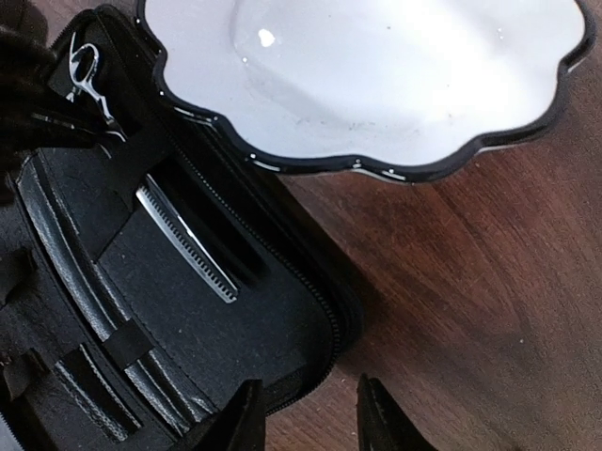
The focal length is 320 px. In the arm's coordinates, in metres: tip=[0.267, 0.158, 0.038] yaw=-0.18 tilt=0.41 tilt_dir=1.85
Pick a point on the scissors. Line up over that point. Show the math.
Scissors: at (82, 79)
Going straight down, the gripper lands at: (319, 370)
Error right in the image ≈ -0.119 m
Error up in the image ≈ 0.128 m
Image right, in the arm's axes = (cos(yaw), sin(yaw)) = (cos(-0.18), sin(-0.18)) = (0.984, -0.179)
Image up, in the arm's axes = (-sin(yaw), cos(yaw)) = (0.179, 0.984)
Move = error right × image right + error up × image up = -0.119 × (0.984, -0.179) + 0.128 × (0.179, 0.984) = (-0.094, 0.147) m
New position = tip + move = (0.267, 0.158) + (-0.094, 0.147) = (0.173, 0.305) m
Length of the move = √((-0.094)² + 0.147²) = 0.174 m
Lined up before the move (within 0.02 m)? 0.174 ≥ 0.02, so no
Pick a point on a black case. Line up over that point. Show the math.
Black case: at (124, 354)
Going straight down, the gripper lands at: (319, 370)
Error right in the image ≈ -0.097 m
Error up in the image ≈ -0.010 m, after correcting for the viewing angle (in raw pixels, the point is above the landing spot)
Image right, in the arm's axes = (cos(yaw), sin(yaw)) = (cos(-0.18), sin(-0.18)) = (0.984, -0.179)
Image up, in the arm's axes = (-sin(yaw), cos(yaw)) = (0.179, 0.984)
Move = error right × image right + error up × image up = -0.097 × (0.984, -0.179) + (-0.010) × (0.179, 0.984) = (-0.097, 0.008) m
New position = tip + move = (0.267, 0.158) + (-0.097, 0.008) = (0.170, 0.166) m
Length of the move = √((-0.097)² + 0.008²) = 0.097 m
Lined up before the move (within 0.02 m)? 0.097 ≥ 0.02, so no
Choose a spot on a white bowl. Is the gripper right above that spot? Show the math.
White bowl: at (386, 88)
Going straight down, the gripper lands at: (319, 370)
Error right in the image ≈ 0.025 m
Error up in the image ≈ 0.099 m
Image right, in the arm's axes = (cos(yaw), sin(yaw)) = (cos(-0.18), sin(-0.18)) = (0.984, -0.179)
Image up, in the arm's axes = (-sin(yaw), cos(yaw)) = (0.179, 0.984)
Move = error right × image right + error up × image up = 0.025 × (0.984, -0.179) + 0.099 × (0.179, 0.984) = (0.042, 0.093) m
New position = tip + move = (0.267, 0.158) + (0.042, 0.093) = (0.309, 0.251) m
Length of the move = √(0.042² + 0.093²) = 0.102 m
Lined up (within 0.02 m)? 0.102 ≥ 0.02, so no
